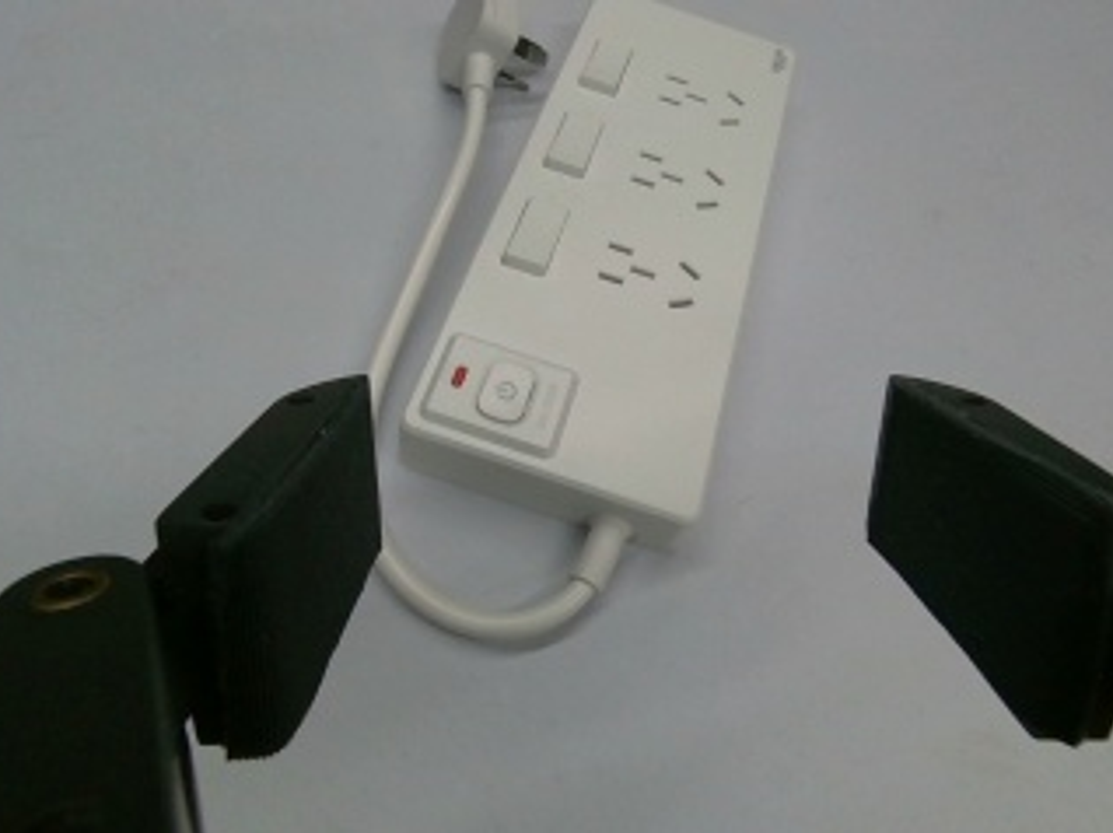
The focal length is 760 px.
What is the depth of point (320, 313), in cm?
24.1
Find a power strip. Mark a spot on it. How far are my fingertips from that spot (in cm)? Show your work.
Where the fingertips would meet: pixel (642, 470), depth: about 11.4 cm
Power strip: pixel (565, 411), depth: about 21.2 cm
Ahead = object depth - fingertip depth = 21.2 - 11.4 = 9.8 cm
Right of the fingertips: about -1.3 cm
Down from the fingertips: about -1.0 cm
Straight-line distance = sqrt(ahead^2 + right^2 + down^2) = sqrt(9.8^2 + (-1.3)^2 + (-1.0)^2) = 9.9 cm
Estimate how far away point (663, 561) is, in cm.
22.2
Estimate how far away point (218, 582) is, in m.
0.070
